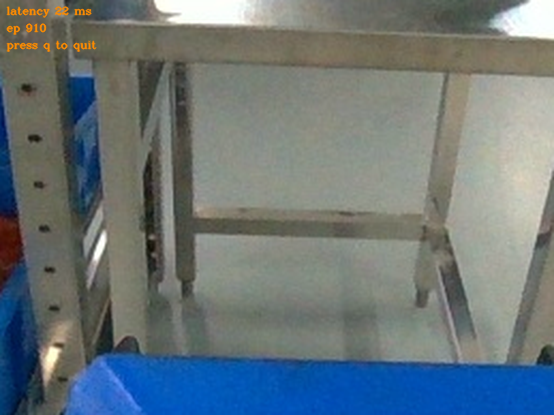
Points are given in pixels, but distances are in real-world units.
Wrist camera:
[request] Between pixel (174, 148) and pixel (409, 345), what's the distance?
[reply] ~579 mm
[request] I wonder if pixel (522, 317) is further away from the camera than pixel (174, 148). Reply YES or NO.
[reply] NO
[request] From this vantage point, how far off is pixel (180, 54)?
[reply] ~817 mm
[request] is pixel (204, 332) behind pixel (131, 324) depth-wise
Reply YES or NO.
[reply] YES
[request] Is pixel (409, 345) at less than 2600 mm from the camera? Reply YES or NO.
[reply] YES
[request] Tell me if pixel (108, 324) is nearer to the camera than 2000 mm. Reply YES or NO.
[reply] YES
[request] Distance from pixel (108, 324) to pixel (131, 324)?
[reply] ~41 mm
